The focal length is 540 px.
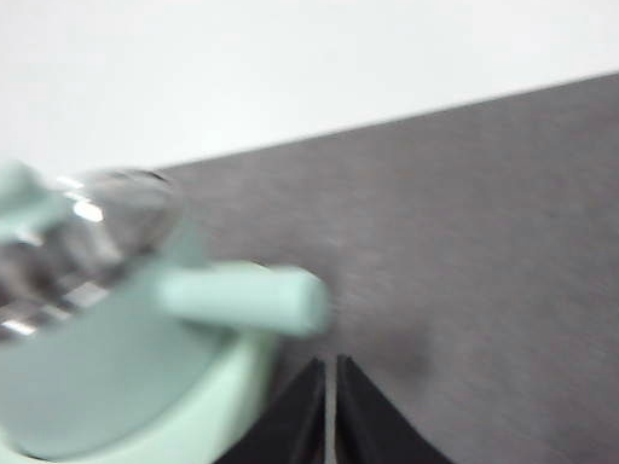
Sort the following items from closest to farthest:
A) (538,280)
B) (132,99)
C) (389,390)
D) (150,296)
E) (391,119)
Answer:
1. (150,296)
2. (389,390)
3. (538,280)
4. (391,119)
5. (132,99)

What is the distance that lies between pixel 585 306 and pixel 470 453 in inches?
5.30

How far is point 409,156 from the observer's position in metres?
0.620

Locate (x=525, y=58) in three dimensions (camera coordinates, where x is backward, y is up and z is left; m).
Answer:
(-0.661, 0.210, -0.262)

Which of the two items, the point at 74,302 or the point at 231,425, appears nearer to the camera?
the point at 74,302

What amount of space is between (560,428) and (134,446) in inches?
8.87

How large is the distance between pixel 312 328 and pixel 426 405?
11.7 cm

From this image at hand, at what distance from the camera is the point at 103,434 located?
286 millimetres

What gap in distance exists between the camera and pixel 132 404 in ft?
0.934

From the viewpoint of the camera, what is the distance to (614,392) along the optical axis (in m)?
0.294

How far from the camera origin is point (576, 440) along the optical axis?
0.909ft

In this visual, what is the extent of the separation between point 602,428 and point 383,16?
1.766 feet

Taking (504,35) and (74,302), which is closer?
(74,302)

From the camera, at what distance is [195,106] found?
775 mm

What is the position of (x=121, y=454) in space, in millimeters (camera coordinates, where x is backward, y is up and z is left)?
(-285, -116, 97)

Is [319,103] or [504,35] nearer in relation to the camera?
[504,35]

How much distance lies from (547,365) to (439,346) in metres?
0.067

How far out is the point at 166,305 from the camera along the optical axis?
282 mm

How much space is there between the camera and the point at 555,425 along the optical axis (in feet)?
0.943

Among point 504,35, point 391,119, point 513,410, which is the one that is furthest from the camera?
point 391,119

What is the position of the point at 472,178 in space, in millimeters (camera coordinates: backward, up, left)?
(-539, 54, -162)

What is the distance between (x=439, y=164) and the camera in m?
0.581

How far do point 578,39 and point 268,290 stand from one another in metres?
0.569
